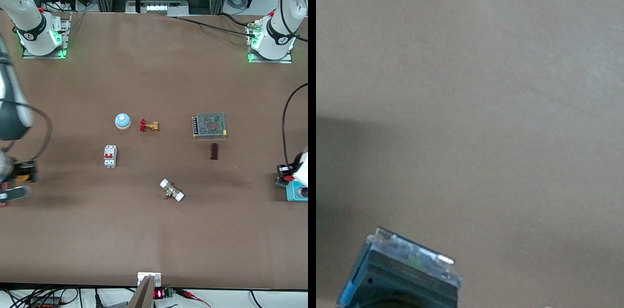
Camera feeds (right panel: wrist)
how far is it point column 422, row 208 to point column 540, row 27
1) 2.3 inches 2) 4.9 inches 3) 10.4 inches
2

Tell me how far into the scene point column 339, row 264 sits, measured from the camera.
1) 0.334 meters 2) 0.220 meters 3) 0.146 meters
1

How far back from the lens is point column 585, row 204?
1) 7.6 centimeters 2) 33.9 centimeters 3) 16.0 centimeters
2

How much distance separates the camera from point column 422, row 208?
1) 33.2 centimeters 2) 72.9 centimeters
1

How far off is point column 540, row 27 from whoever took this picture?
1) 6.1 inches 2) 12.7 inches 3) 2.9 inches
2

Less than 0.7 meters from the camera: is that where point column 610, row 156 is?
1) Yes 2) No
1

